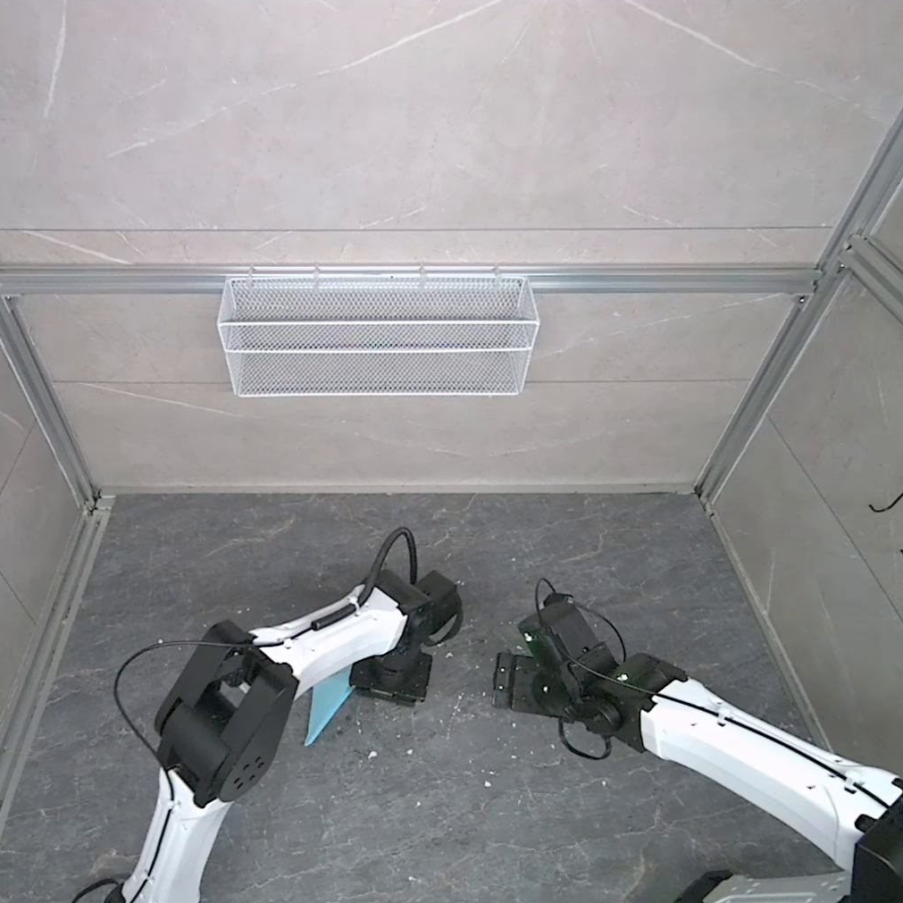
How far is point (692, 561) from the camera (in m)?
1.136
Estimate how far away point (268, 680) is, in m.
0.527
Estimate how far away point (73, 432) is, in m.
1.170
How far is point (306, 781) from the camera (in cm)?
88.2
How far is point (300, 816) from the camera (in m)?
0.854
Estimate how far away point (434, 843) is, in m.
0.832
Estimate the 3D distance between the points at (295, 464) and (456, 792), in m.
0.657
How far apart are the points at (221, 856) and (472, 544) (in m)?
0.636
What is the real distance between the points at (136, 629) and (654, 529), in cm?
91.7
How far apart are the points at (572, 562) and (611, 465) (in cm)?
23.8
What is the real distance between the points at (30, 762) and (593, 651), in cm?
76.5
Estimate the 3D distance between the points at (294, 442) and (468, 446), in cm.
32.1
